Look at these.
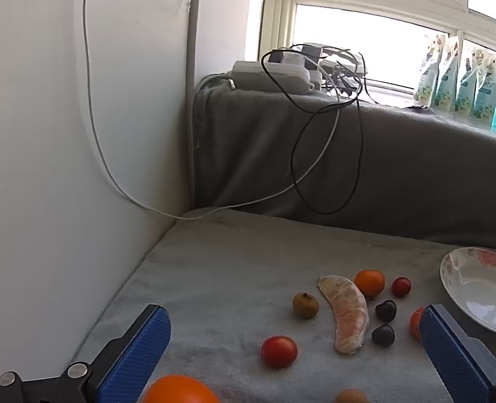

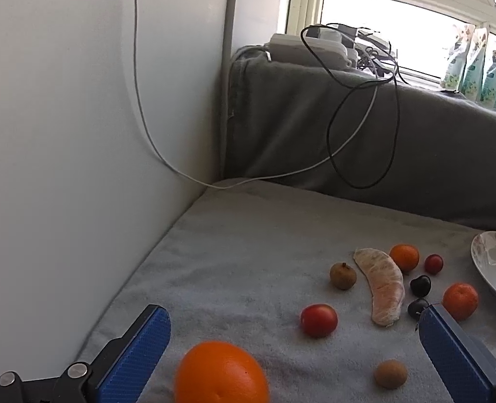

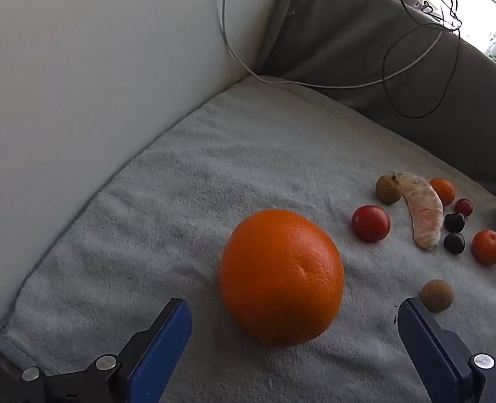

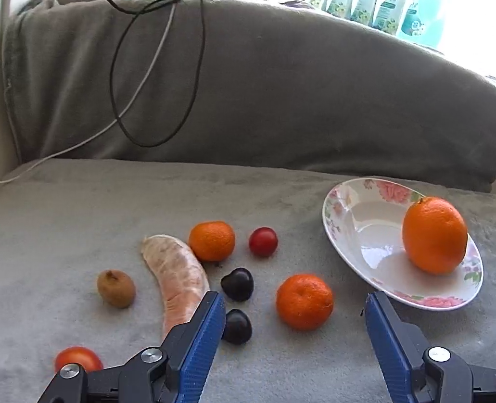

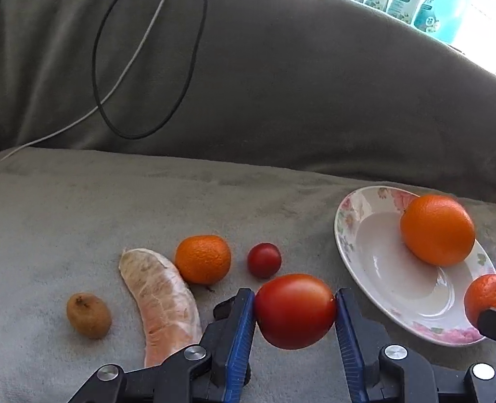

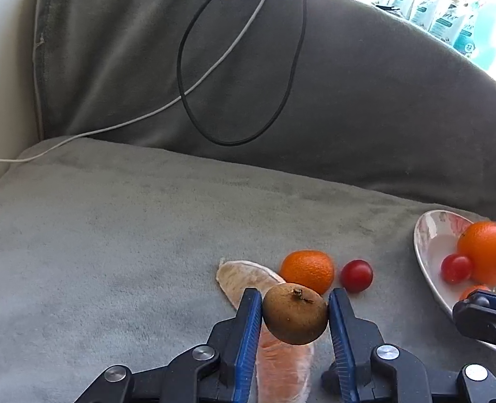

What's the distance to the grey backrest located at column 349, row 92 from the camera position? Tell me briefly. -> Approximately 27.6 centimeters.
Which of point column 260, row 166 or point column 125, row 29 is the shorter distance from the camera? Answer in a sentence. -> The closer one is point column 125, row 29.
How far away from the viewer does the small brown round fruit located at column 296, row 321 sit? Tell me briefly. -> Close to 10.6 centimeters.
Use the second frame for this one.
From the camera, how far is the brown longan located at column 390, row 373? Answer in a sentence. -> The depth is 18.8 centimeters.
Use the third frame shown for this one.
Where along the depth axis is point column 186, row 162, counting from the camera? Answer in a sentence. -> It's about 24.4 centimeters away.
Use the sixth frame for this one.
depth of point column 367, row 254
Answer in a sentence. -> I'd estimate 24.5 centimeters.
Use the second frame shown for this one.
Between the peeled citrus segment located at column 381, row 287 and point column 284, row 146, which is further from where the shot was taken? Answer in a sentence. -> Point column 284, row 146 is further away.
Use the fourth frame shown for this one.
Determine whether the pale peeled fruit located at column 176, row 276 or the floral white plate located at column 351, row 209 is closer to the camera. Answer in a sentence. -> That's the pale peeled fruit.
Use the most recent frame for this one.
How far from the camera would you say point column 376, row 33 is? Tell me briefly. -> Roughly 23.2 centimeters.
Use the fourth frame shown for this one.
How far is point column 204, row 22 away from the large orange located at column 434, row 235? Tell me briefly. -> Around 30.9 centimeters, point to point.
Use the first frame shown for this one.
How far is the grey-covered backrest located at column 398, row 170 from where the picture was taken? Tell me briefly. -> Approximately 41.5 centimeters.
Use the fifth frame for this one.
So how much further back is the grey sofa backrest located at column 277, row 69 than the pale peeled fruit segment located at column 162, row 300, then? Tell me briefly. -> Roughly 10.7 centimeters.
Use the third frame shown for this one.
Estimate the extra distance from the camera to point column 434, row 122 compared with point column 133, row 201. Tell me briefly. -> Just about 19.3 centimeters.
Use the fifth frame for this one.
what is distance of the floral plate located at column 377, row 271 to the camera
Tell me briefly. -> Roughly 22.7 centimeters.
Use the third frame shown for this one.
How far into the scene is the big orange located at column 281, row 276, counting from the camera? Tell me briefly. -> 12.6 centimeters.
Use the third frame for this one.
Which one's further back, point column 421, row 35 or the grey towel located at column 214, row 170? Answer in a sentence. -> I think point column 421, row 35.
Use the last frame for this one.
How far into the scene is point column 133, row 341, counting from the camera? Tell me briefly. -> Depth: 15.1 centimeters.
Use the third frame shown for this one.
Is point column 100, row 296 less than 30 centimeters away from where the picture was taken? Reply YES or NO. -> YES.
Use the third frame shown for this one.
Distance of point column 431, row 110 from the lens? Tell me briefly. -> Roughly 38.9 centimeters from the viewpoint.
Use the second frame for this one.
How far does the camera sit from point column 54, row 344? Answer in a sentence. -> The camera is 19.3 centimeters from point column 54, row 344.
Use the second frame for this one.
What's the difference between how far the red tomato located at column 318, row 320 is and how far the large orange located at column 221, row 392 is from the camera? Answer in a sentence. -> It's 8.9 centimeters farther away.
